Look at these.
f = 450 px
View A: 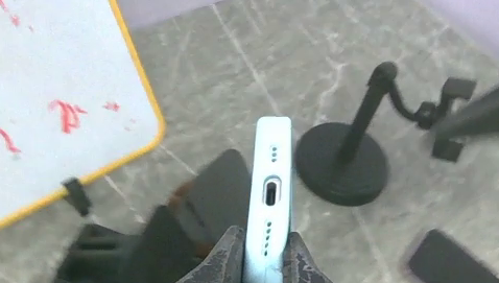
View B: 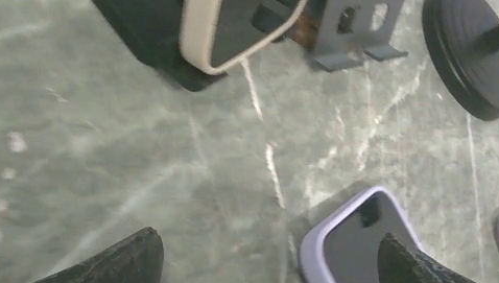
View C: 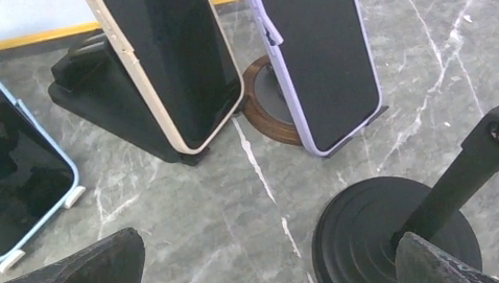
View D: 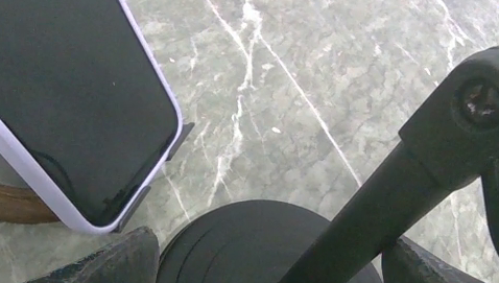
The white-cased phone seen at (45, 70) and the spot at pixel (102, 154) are 3.7 cm apart.
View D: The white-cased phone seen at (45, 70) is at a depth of 16.0 cm.
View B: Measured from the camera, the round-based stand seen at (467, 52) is 32.1 cm away.
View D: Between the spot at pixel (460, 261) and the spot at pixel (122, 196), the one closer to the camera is the spot at pixel (122, 196).
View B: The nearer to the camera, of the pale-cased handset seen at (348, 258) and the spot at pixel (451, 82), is the pale-cased handset seen at (348, 258).
